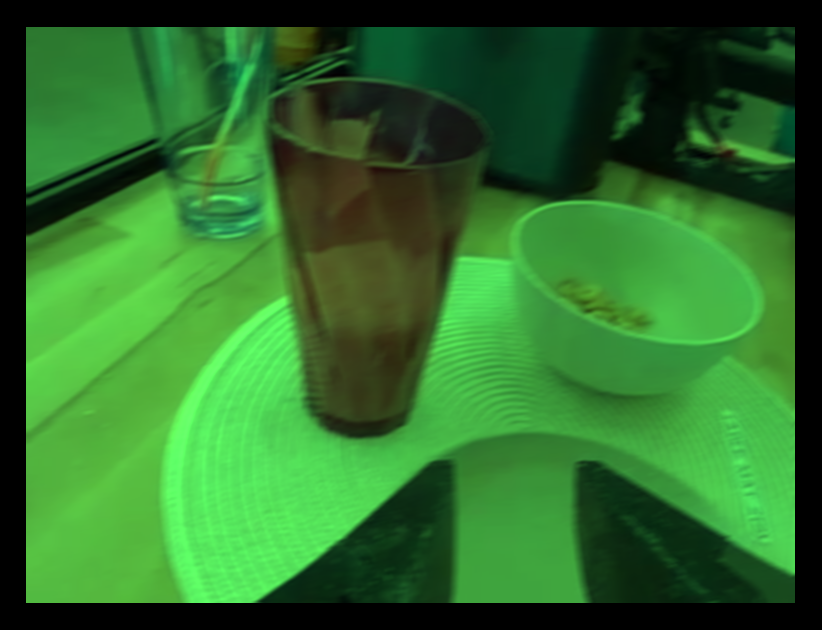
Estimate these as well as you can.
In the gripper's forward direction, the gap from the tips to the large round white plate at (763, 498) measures 20.4 centimeters.
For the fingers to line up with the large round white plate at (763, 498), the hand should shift 15.7 centimeters to the right.
